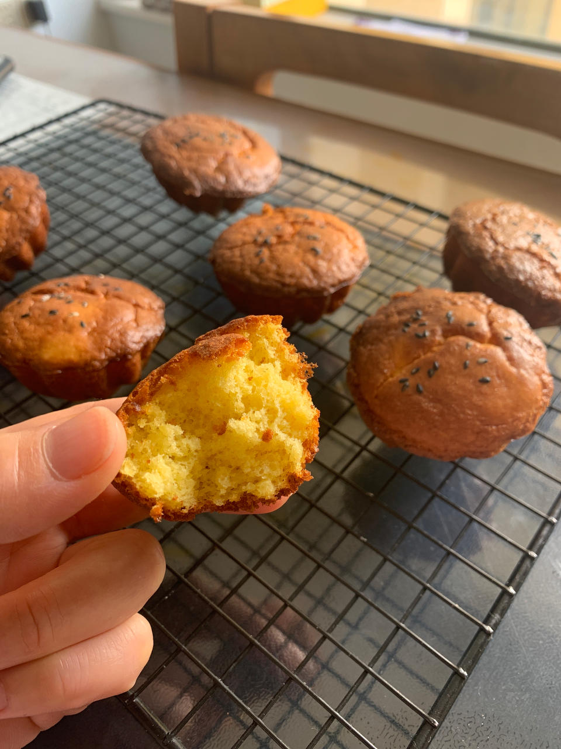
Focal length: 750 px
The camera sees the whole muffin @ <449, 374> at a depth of 22 centimeters.
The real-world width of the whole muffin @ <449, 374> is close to 6 centimeters.
